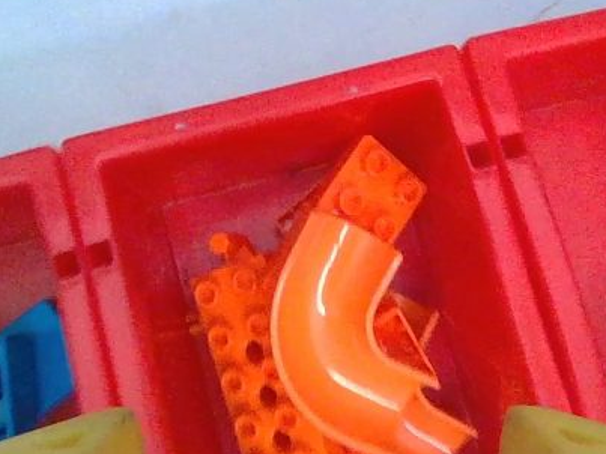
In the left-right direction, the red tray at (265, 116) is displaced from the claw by 1.5 centimetres left.
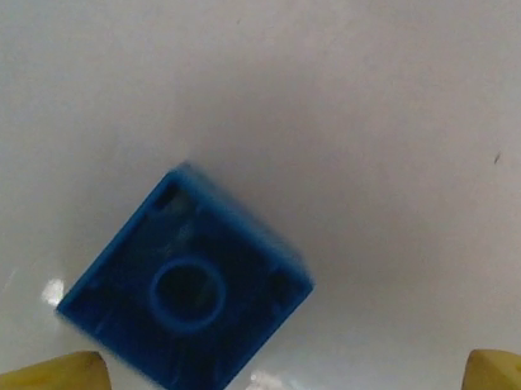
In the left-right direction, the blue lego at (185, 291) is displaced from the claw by 1.7 centimetres left.
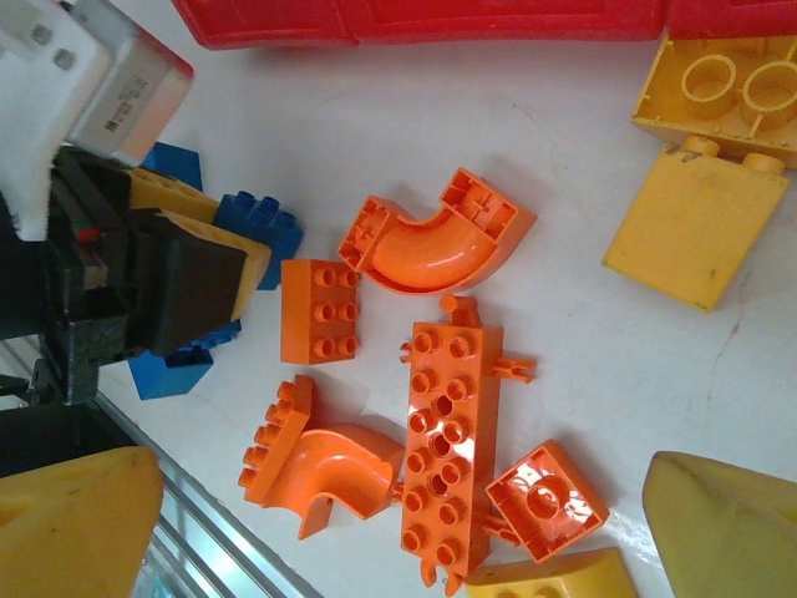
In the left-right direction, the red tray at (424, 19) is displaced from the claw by 0.8 centimetres right.
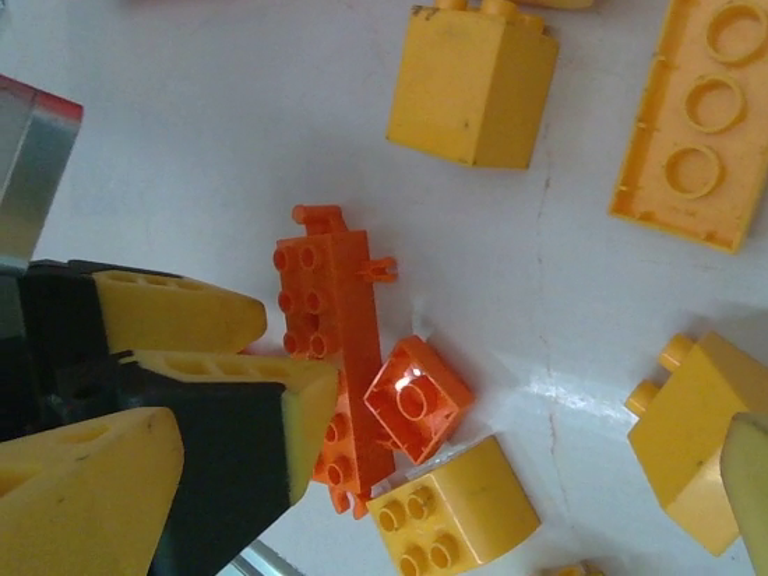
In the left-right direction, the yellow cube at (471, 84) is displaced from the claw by 0.5 centimetres right.
